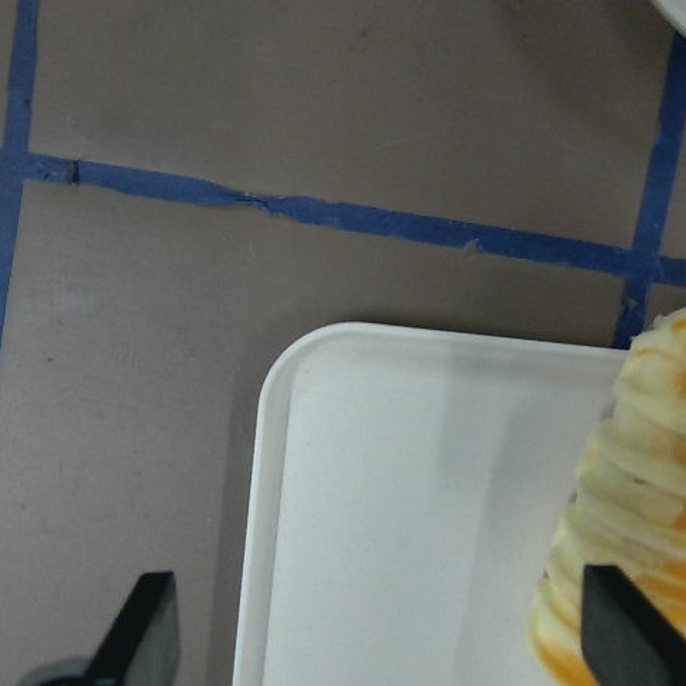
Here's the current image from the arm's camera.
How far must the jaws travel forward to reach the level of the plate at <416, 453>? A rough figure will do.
0.09 m

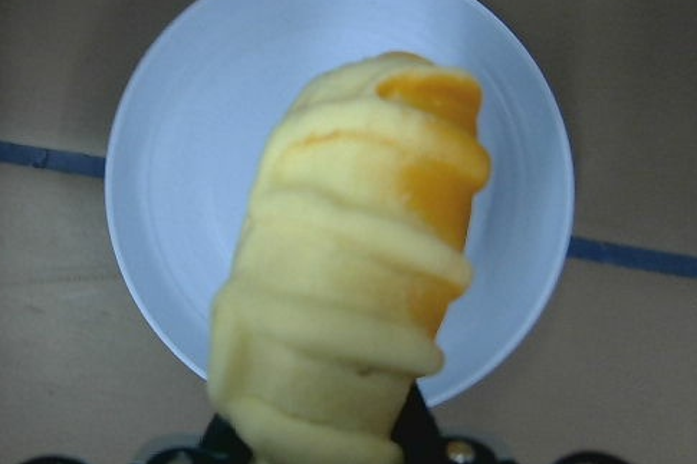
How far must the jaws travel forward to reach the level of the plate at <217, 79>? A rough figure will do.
0.14 m

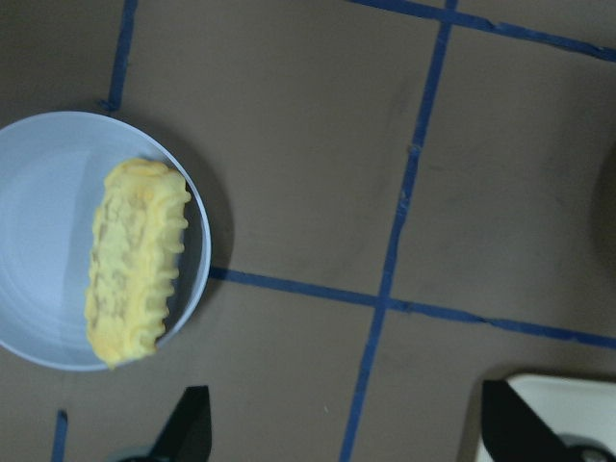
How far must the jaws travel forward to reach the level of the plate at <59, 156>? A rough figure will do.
0.20 m

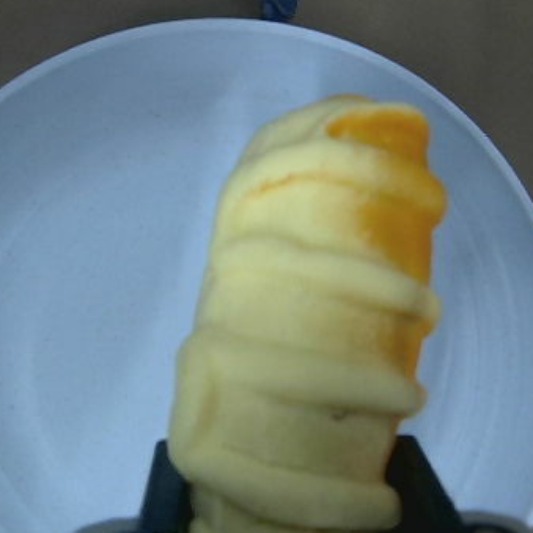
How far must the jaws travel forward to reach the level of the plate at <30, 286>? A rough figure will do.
0.06 m

